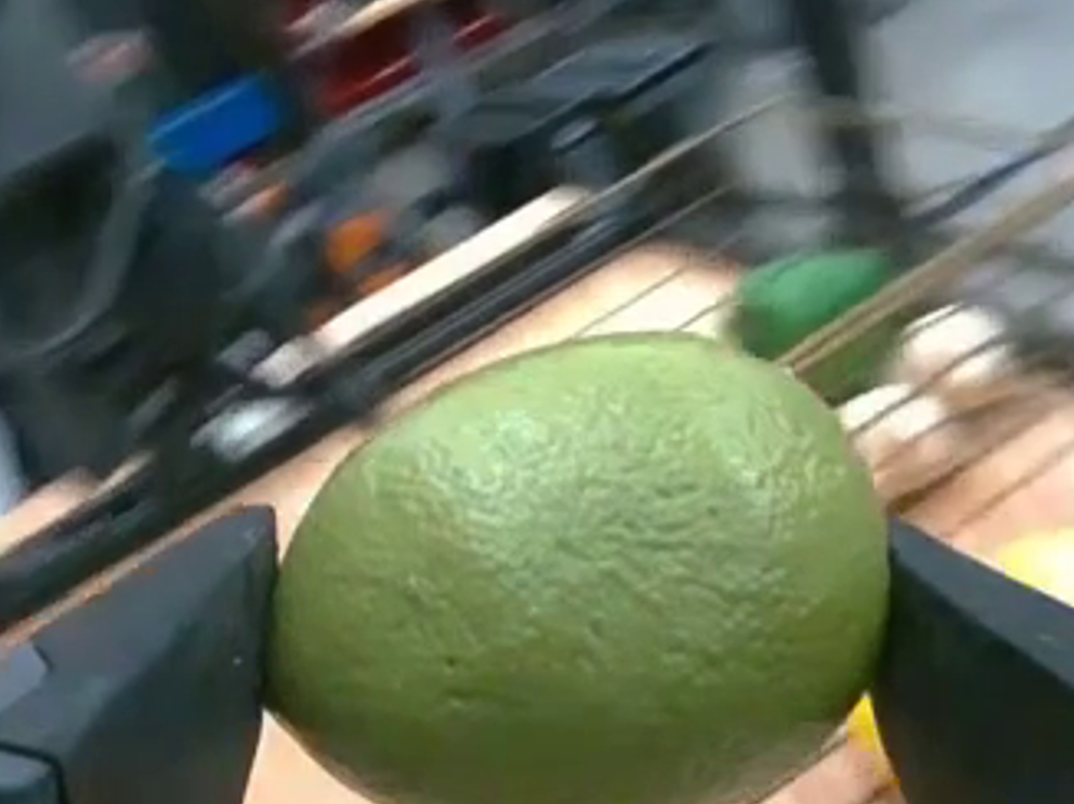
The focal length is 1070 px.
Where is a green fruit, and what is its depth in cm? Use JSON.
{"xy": [586, 579], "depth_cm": 8.4}
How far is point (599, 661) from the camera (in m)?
0.083
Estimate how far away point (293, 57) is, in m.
4.259
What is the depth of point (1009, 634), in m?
0.080
